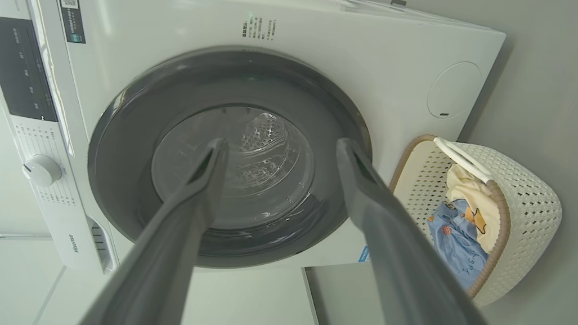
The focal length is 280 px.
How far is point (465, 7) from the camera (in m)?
0.55
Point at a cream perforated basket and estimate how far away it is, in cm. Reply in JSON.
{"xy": [525, 195], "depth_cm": 34.2}
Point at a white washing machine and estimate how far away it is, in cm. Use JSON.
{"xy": [362, 61], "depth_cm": 42.4}
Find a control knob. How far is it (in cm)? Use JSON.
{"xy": [42, 170], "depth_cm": 43.8}
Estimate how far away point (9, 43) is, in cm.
36.0
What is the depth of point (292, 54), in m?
0.41
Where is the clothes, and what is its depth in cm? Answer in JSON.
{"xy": [461, 224], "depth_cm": 45.4}
